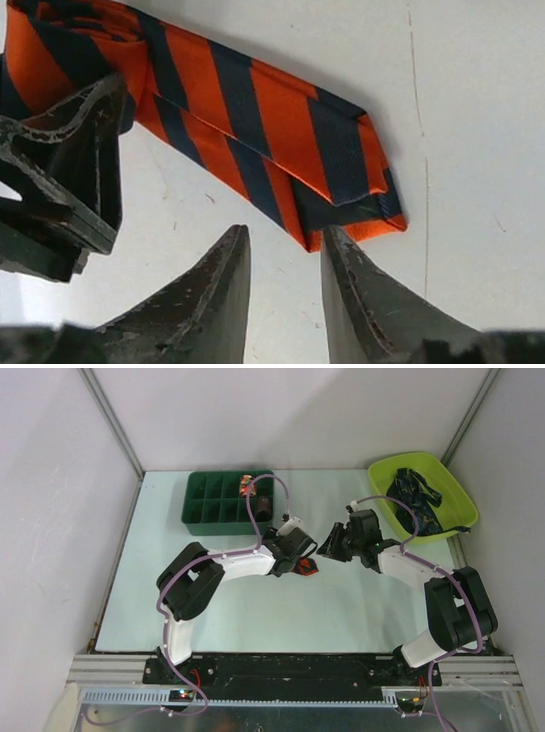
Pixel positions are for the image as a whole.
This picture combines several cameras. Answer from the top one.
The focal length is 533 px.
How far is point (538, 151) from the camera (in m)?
0.175
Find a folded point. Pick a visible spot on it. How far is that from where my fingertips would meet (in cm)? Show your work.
Where the fingertips would meet: at (283, 235), depth ≈ 14.9 cm
Folded point: at (351, 202), depth ≈ 21.8 cm
Forward = object depth - fingertip depth = 21.8 - 14.9 = 6.9 cm
Right of the fingertips ≈ 2.7 cm
Down from the fingertips ≈ -0.5 cm
Total distance = √(forward² + right² + down²) = √(6.9² + 2.7² + (-0.5)²) = 7.4 cm
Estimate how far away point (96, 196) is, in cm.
21.6
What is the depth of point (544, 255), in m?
0.182
